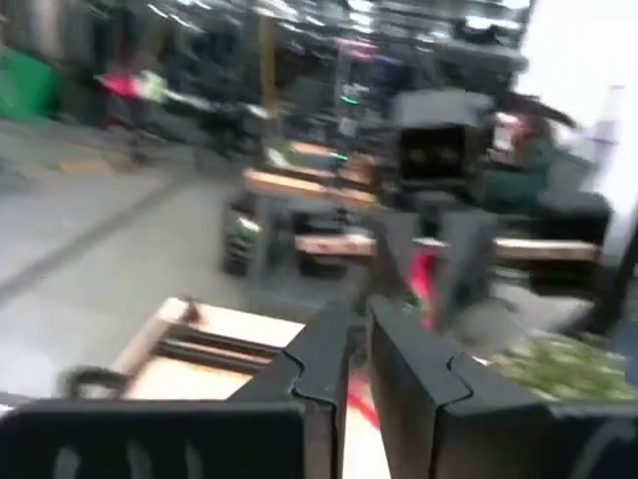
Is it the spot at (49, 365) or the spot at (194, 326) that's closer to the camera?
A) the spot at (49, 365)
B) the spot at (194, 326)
B)
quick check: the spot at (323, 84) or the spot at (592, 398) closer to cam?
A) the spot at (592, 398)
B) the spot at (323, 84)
A)
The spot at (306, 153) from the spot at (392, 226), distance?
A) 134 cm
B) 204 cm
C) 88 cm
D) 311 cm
B)
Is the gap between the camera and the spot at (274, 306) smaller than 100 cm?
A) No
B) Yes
A)
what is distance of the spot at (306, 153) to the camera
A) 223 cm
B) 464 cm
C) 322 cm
A)
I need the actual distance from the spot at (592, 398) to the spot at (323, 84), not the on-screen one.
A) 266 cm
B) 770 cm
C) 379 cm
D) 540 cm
C)
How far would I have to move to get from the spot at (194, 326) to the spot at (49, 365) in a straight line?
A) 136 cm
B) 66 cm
A)
